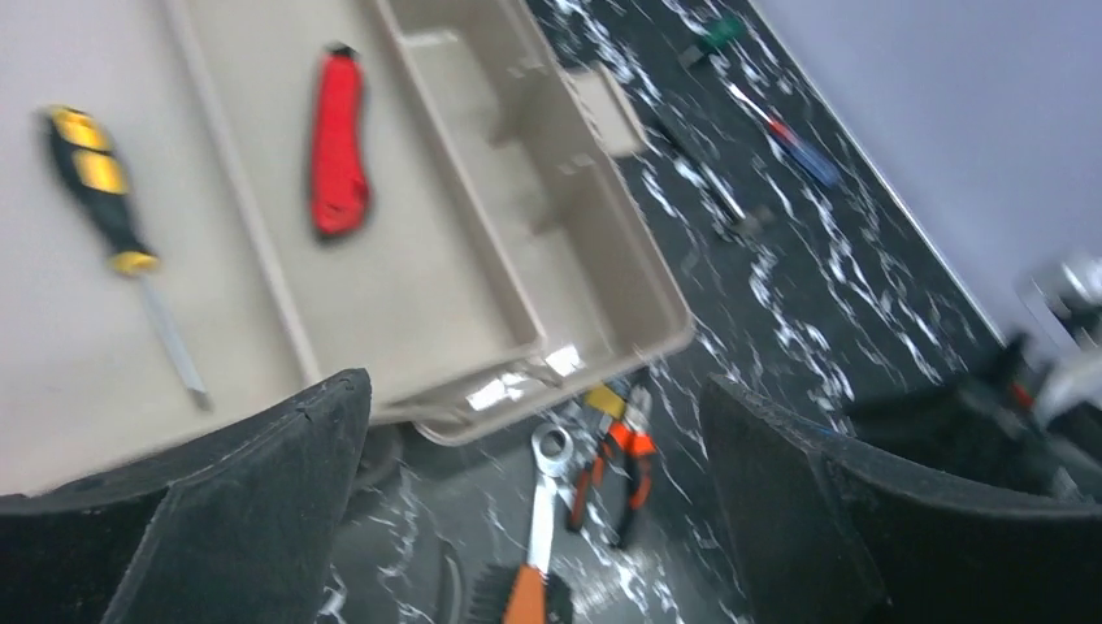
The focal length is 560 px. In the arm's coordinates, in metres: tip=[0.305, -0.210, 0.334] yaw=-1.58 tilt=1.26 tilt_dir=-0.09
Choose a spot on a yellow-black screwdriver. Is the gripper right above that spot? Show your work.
Yellow-black screwdriver: at (111, 194)
Spot straight below the gripper: (436, 486)
Error right in the image ≈ -0.171 m
Error up in the image ≈ 0.107 m
Image right, in the arm's axes = (cos(yaw), sin(yaw)) = (cos(-1.58), sin(-1.58)) = (-0.009, -1.000)
Image up, in the arm's axes = (-sin(yaw), cos(yaw)) = (1.000, -0.009)
Move = error right × image right + error up × image up = -0.171 × (-0.009, -1.000) + 0.107 × (1.000, -0.009) = (0.109, 0.170) m
Goal = tip + move = (0.305, -0.210) + (0.109, 0.170) = (0.414, -0.040) m
Distance to move = √(0.109² + 0.170²) = 0.202 m
Lined up (within 0.02 m)? 0.202 ≥ 0.02, so no
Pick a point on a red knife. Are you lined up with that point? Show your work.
Red knife: at (338, 143)
Spot straight below the gripper: (436, 486)
Error right in the image ≈ -0.087 m
Error up in the image ≈ 0.196 m
Image right, in the arm's axes = (cos(yaw), sin(yaw)) = (cos(-1.58), sin(-1.58)) = (-0.009, -1.000)
Image up, in the arm's axes = (-sin(yaw), cos(yaw)) = (1.000, -0.009)
Move = error right × image right + error up × image up = -0.087 × (-0.009, -1.000) + 0.196 × (1.000, -0.009) = (0.197, 0.085) m
Goal = tip + move = (0.305, -0.210) + (0.197, 0.085) = (0.502, -0.125) m
Distance to move = √(0.197² + 0.085²) = 0.215 m
Lined up (within 0.02 m)? 0.215 ≥ 0.02, so no
